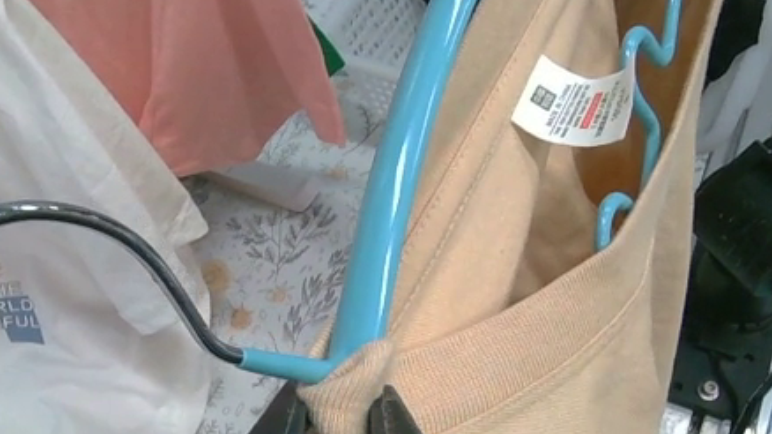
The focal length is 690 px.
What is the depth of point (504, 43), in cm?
17.5
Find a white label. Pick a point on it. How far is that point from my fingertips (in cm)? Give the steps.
Where the fingertips would meet: pixel (330, 396), depth ≈ 14.9 cm
White label: pixel (568, 108), depth ≈ 19.4 cm
Ahead = object depth - fingertip depth = 19.4 - 14.9 = 4.5 cm
Right of the fingertips ≈ 6.7 cm
Down from the fingertips ≈ -7.6 cm
Distance = sqrt(ahead^2 + right^2 + down^2) = sqrt(4.5^2 + 6.7^2 + (-7.6)^2) = 11.1 cm
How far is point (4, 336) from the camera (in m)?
0.580
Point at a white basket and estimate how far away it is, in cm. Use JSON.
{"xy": [372, 20], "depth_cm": 65.2}
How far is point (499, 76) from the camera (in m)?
0.173
